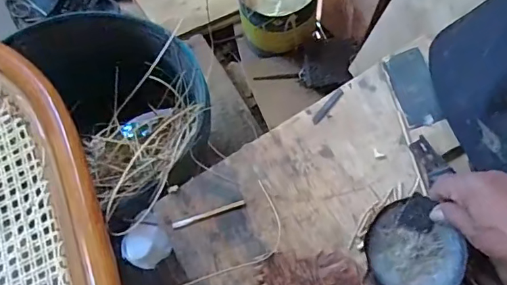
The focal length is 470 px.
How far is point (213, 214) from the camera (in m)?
0.51
